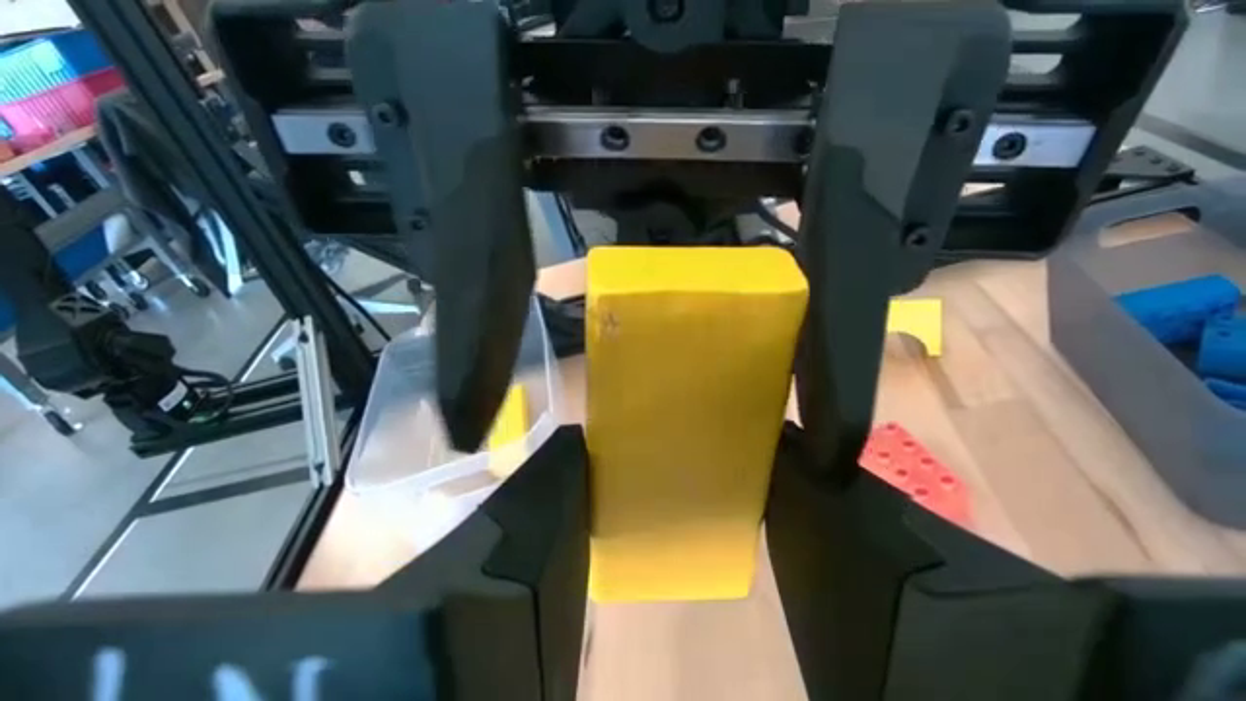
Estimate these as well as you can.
Query: Determine whether the yellow block at (694, 314) is narrower than 7 cm.
Result: yes
Query: I need the actual distance from the yellow block at (694, 314) to the red block at (898, 458), not the on-screen one. Report lengths in centimeters.
Result: 32.7 cm
